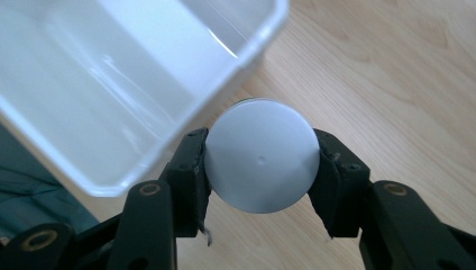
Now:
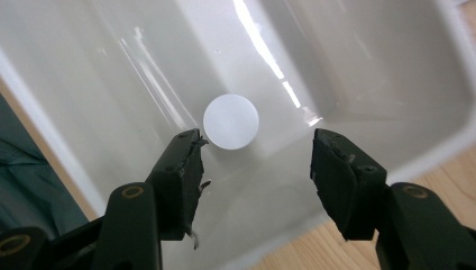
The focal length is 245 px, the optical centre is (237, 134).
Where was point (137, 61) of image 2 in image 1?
[91, 68]
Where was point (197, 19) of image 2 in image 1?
[126, 23]
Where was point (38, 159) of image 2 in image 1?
[54, 184]
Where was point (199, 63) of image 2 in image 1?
[137, 56]
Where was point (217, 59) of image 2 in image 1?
[149, 48]
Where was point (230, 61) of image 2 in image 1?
[160, 46]
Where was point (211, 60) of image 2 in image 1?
[145, 50]
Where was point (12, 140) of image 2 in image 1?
[30, 172]
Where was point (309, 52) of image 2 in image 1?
[219, 20]
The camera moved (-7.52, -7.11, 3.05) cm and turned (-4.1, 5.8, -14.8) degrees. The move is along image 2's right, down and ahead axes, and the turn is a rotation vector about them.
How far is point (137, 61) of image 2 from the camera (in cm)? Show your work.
Same point in image 1: (91, 68)
Lens distortion: small
Corrected for the turn = (91, 68) rotated by (4.1, -5.8, 14.8) degrees = (77, 2)
Shift in x = 77 - 137 = -60 px
Pixels from centre = 77 - 237 = -160 px
Depth = (focal length * move right - pixels from centre * move ahead) / shift = (245 * (-7.52) - (-160) * 3.05) / (-60) = (-1842.4 - (-488)) / (-60) = -1354.4 / (-60) = 22.6 cm
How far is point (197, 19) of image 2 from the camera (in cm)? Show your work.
Same point in image 1: (126, 23)
Lens distortion: small
Corrected for the turn = (126, 23) rotated by (4.1, -5.8, 14.8) degrees = (128, -35)
Shift in x = 128 - 197 = -69 px
Pixels from centre = 128 - 237 = -109 px
Depth = (focal length * move right - pixels from centre * move ahead) / shift = (245 * (-7.52) - (-109) * 3.05) / (-69) = (-1842.4 - (-332.45)) / (-69) = -1509.95 / (-69) = 21.9 cm
